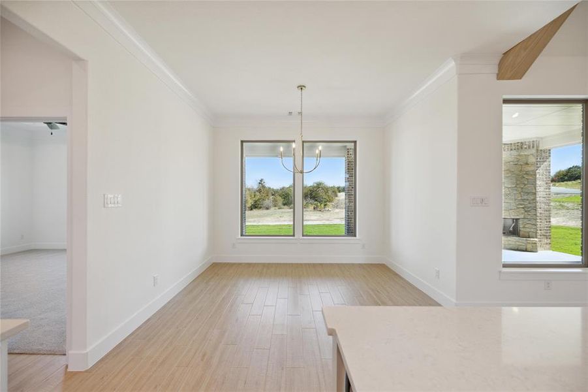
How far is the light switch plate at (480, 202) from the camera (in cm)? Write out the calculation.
Opposite edges: (470, 201), (489, 202)
Physical size: about 22.0 cm
Apparent size = sqrt((489 - 470)^2 + (202 - 201)^2) = 19 px
Focal length: about 290 px
Depth = focal length * physical size / apparent size = 290 * 22.0 / 19 = 335.8 cm
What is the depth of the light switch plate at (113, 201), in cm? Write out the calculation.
Opposite edges: (104, 200), (122, 200)
Physical size: about 16.0 cm
Apparent size = 122 - 104 = 18 px
Depth = focal length * physical size / apparent size = 290 * 16.0 / 18 = 257.8 cm
